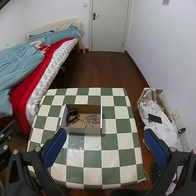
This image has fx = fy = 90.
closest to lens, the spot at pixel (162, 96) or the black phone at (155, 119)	The black phone at (155, 119)
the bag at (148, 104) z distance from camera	82.9 centimeters
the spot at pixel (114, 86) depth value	130.5 centimeters
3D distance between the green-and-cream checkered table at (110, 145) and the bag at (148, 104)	65.3 centimeters
